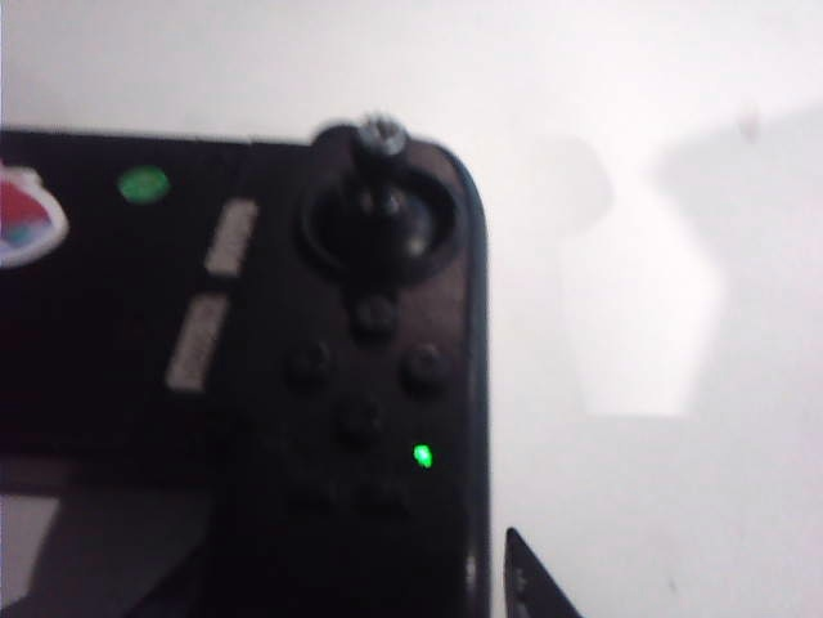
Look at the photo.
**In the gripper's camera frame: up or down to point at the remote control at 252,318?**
up

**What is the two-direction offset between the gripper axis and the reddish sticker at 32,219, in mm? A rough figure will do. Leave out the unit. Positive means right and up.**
-73, 33

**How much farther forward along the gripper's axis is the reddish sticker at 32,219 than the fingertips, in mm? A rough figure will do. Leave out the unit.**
51

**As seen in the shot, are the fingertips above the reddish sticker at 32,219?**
no

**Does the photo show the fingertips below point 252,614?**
no

